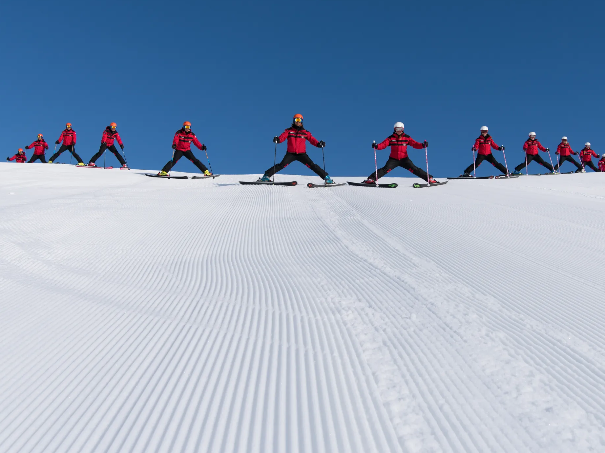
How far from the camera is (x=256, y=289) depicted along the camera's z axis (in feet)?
10.4

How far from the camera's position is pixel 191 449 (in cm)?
148

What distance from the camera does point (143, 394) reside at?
1.79m

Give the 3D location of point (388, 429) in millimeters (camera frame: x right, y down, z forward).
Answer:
(313, 740, 1542)

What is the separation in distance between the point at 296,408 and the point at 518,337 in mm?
1305

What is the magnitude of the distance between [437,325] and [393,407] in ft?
2.79

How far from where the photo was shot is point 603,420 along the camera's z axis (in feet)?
5.22

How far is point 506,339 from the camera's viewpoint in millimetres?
2223

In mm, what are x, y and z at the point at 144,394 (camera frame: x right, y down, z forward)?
(-662, 709, 1792)

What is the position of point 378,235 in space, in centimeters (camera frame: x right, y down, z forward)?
(87, 10, 488)

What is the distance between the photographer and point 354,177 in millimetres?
15891

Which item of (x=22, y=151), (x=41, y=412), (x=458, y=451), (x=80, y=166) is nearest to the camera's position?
(x=458, y=451)

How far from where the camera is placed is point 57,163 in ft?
61.8

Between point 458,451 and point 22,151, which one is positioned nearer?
point 458,451

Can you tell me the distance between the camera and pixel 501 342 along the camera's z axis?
2187mm

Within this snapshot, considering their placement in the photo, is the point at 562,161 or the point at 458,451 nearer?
the point at 458,451

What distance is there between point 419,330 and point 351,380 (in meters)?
0.65

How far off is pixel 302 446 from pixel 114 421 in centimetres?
73

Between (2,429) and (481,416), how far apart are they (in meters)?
1.81

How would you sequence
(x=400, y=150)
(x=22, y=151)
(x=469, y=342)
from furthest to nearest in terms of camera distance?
1. (x=22, y=151)
2. (x=400, y=150)
3. (x=469, y=342)

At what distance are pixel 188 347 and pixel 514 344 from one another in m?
1.68

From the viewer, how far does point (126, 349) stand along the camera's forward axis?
7.14ft

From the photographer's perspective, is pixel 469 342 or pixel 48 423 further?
pixel 469 342
